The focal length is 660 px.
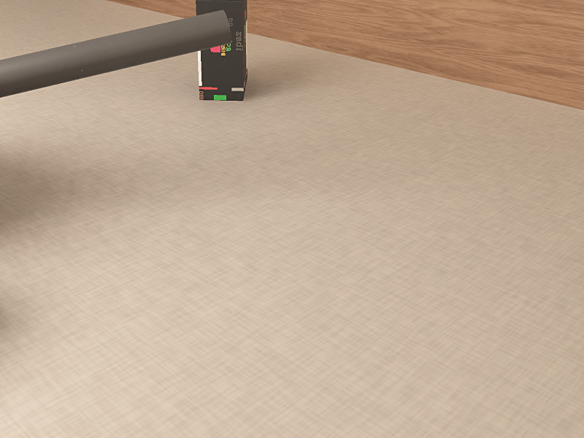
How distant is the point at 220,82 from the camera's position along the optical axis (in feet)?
2.197

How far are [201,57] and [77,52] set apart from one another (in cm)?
25.9

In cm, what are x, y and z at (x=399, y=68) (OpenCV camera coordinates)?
(13.4, -18.6, 81.8)

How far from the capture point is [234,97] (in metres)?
0.677

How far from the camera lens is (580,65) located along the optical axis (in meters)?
0.875

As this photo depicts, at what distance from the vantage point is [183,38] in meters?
0.422

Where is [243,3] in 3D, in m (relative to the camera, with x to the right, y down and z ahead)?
(-0.048, -0.212, 0.648)

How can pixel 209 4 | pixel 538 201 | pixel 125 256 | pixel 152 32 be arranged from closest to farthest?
pixel 125 256 → pixel 152 32 → pixel 538 201 → pixel 209 4

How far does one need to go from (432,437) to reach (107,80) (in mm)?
588

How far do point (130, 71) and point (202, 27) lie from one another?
37.8 centimetres

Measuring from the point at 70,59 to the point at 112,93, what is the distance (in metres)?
0.289

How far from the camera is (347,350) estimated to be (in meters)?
0.319

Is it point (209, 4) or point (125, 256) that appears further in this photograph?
point (209, 4)

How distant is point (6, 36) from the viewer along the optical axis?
0.922 metres

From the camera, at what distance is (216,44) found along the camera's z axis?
433 millimetres

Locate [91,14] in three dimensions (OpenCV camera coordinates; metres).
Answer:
(-0.331, -0.337, 1.088)

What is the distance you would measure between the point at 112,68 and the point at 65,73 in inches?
1.13

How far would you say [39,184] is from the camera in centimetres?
48.2

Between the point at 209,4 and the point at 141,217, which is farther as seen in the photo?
the point at 209,4

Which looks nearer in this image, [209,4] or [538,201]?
[538,201]

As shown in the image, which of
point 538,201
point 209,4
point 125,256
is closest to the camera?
point 125,256

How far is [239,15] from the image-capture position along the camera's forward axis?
0.640 m

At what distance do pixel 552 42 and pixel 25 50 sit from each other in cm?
69.8
